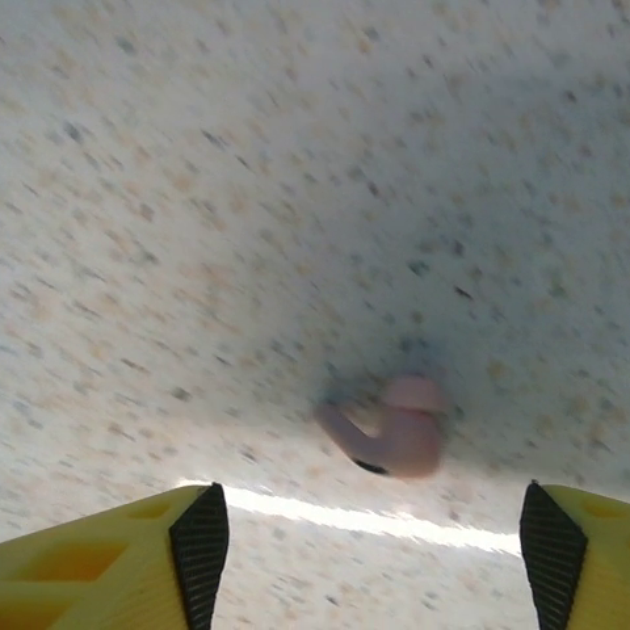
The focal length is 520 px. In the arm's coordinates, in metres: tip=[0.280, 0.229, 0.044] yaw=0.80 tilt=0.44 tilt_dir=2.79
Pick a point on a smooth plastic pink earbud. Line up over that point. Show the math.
Smooth plastic pink earbud: pixel (406, 446)
Spot straight below the gripper: (396, 456)
Error right in the picture ≈ 0.003 m
Error up in the picture ≈ 0.003 m
Picture right, in the arm's axes = (cos(yaw), sin(yaw)) = (cos(0.80), sin(0.80)) = (0.697, 0.717)
Picture up, in the arm's axes = (-sin(yaw), cos(yaw)) = (-0.717, 0.697)
Move = error right × picture right + error up × picture up = 0.003 × (0.697, 0.717) + 0.003 × (-0.717, 0.697) = (0.000, 0.004) m
Goal = tip + move = (0.280, 0.229) + (0.000, 0.004) = (0.280, 0.233) m
Length of the move = √(0.000² + 0.004²) = 0.004 m
Lined up to begin with (within 0.02 m)? 0.004 < 0.02, so yes
